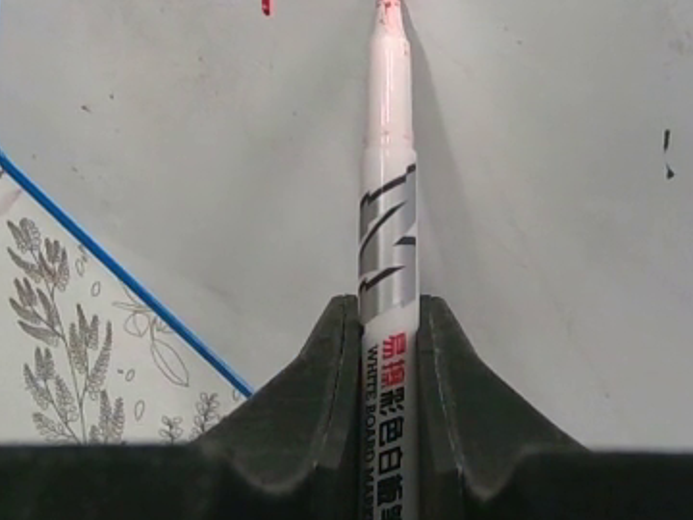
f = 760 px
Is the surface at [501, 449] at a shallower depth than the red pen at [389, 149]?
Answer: Yes.
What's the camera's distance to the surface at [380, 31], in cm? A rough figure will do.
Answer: 13cm.
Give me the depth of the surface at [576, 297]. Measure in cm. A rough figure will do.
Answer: 16cm.
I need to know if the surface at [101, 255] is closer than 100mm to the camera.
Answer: No.
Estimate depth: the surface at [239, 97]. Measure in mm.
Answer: 179mm.
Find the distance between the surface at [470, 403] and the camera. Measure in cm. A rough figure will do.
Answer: 9cm.
